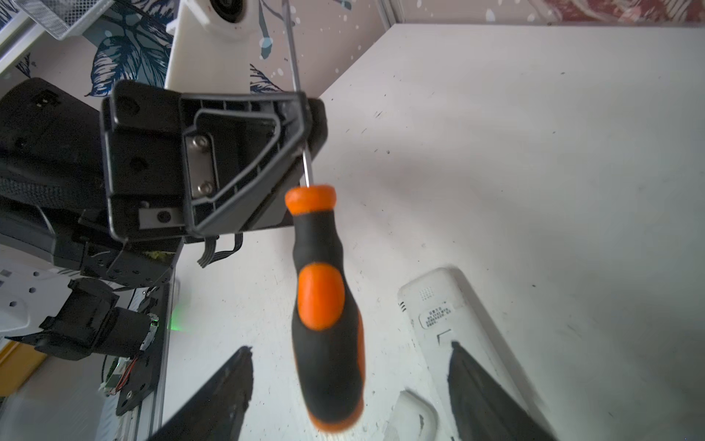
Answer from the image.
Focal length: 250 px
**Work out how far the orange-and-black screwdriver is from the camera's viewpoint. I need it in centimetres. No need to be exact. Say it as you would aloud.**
eight centimetres

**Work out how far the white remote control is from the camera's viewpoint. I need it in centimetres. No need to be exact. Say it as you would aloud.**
twenty centimetres

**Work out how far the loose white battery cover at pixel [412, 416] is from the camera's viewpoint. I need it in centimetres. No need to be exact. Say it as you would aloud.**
eighteen centimetres

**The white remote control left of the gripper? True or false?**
false

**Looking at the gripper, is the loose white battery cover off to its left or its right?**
right

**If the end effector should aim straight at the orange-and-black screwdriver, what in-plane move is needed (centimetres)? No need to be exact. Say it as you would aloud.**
left by one centimetre, then up by three centimetres

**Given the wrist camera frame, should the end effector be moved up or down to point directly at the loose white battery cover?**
down

